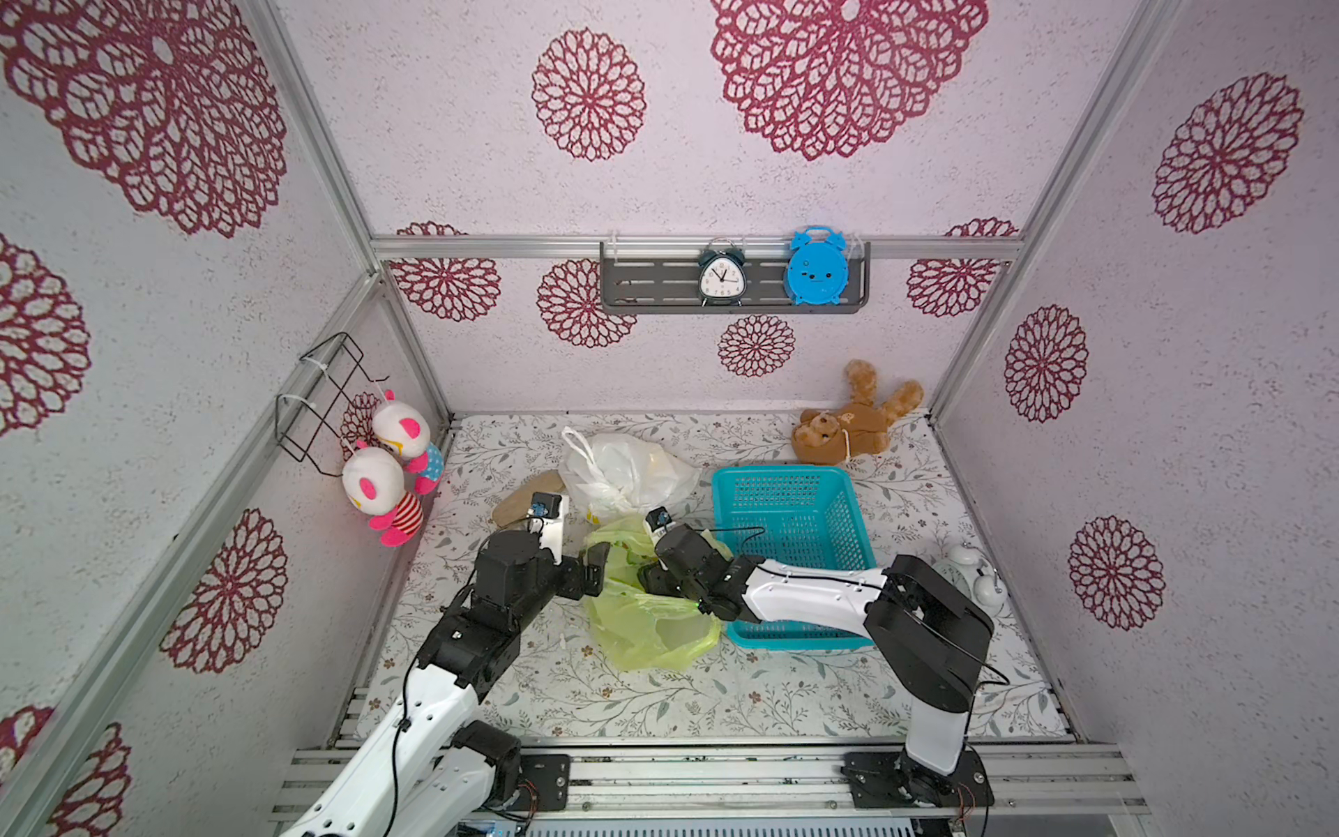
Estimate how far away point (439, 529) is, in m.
1.038
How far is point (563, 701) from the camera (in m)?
0.832
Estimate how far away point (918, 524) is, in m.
1.045
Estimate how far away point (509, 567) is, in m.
0.555
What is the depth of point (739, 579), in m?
0.658
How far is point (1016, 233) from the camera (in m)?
0.948
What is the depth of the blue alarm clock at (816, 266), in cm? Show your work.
Real span: about 11.2 cm
Edges: (784, 266), (849, 266)
Span in the image = 849 - 784 = 65 px
Focal length: about 520 px
Distance = focal length * real span / span in the image = 520 * 11.2 / 65 = 89.6 cm
